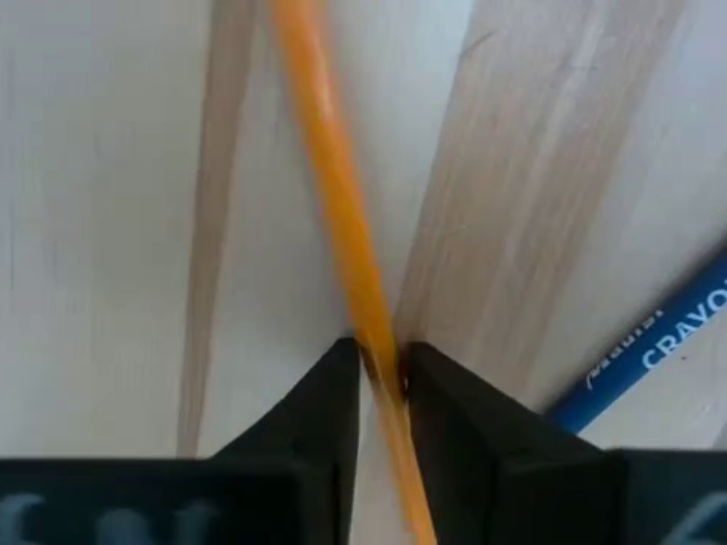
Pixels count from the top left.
How far off is pixel (91, 294) from whoever took this picture? Use a full sentence.
=> The distance between the camera and pixel (91, 294) comes out to 9 cm.
Give an estimate of the distance between pixel (632, 277) and pixel (91, 294). Use a full sentence.
=> The Euclidean distance from pixel (632, 277) to pixel (91, 294) measures 11 cm.
For pixel (706, 426) and pixel (53, 318), whose distance to the camera is larger? Use a full sentence.
=> Given pixel (706, 426) and pixel (53, 318), the farther one from the lens is pixel (706, 426).
Checking: how far is pixel (632, 277) from my camera right now? Use a full sentence.
=> The range from the camera to pixel (632, 277) is 10 cm.
